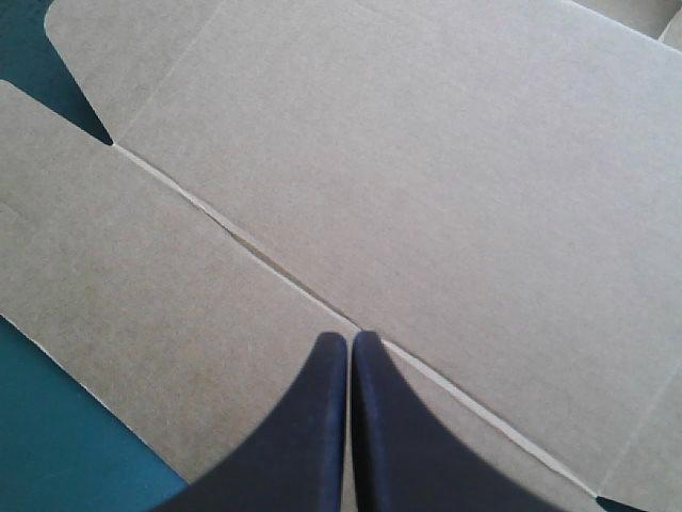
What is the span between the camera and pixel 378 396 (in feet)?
0.294

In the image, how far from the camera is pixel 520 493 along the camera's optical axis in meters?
0.062

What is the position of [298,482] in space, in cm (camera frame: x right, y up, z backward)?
(-0.5, -3.1, -6.5)

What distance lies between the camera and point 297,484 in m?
0.064

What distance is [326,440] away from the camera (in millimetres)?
77

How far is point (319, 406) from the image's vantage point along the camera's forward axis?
86mm

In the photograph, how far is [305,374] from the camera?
0.320ft

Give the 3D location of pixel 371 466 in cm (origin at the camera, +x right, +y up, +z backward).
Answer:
(0.4, -3.2, -7.1)

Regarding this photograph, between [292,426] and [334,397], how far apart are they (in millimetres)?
11

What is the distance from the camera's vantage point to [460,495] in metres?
0.062

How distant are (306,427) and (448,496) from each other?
0.026 metres

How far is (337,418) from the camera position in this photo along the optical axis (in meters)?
0.085

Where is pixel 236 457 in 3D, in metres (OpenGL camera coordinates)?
(-0.014, -0.031, -0.072)

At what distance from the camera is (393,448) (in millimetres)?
74
